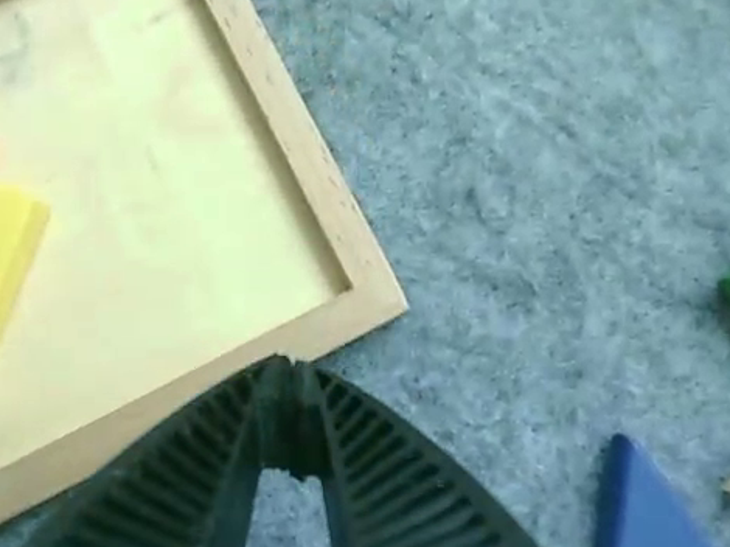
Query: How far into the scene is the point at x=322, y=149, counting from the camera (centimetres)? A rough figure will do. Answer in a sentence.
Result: Judging by eye, the point at x=322, y=149 is 16cm from the camera.
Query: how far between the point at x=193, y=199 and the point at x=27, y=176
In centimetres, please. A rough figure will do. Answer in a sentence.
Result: Between the point at x=193, y=199 and the point at x=27, y=176, the distance is 4cm.
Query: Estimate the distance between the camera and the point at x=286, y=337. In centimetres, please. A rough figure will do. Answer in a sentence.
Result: The distance between the lens and the point at x=286, y=337 is 16cm.
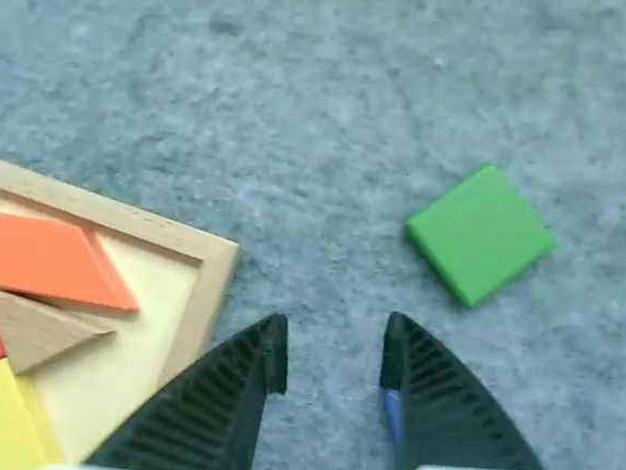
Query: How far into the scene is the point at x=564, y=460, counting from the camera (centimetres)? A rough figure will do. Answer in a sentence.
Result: Judging by eye, the point at x=564, y=460 is 16cm from the camera.
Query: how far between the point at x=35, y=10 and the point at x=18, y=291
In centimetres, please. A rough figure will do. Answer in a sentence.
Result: Between the point at x=35, y=10 and the point at x=18, y=291, the distance is 11cm.
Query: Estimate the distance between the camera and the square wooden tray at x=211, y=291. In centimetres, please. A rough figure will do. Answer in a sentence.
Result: The distance between the lens and the square wooden tray at x=211, y=291 is 17cm.
